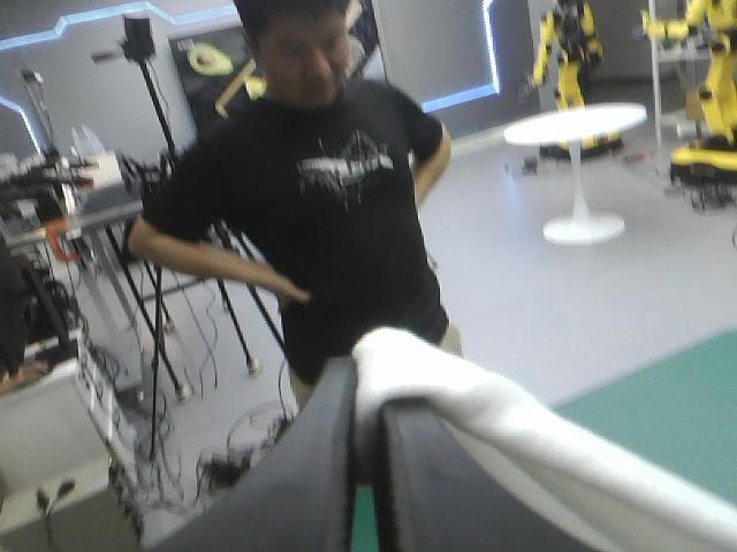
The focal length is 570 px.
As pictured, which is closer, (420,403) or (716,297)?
(420,403)

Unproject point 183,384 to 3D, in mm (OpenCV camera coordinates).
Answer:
(-899, 686, 2854)

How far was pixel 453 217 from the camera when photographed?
4.091m

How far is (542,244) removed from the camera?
3.304 metres

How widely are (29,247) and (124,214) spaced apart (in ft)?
1.525

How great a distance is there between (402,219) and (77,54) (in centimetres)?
375.9

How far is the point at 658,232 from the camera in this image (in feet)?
10.201

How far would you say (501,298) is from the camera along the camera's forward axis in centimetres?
283.3

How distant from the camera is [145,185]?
2.672 meters

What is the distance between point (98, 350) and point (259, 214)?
2.206m

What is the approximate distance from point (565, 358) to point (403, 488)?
7.786 feet

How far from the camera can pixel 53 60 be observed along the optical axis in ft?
12.907

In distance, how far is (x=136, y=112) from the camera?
161.83 inches

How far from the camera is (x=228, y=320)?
345.1 centimetres

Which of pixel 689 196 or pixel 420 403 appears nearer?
pixel 420 403

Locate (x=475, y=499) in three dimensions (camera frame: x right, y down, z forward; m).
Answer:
(0.013, 0.030, 0.069)

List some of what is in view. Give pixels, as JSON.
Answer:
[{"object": "T-shirt", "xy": [518, 437]}]

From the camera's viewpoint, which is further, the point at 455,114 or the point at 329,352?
the point at 455,114
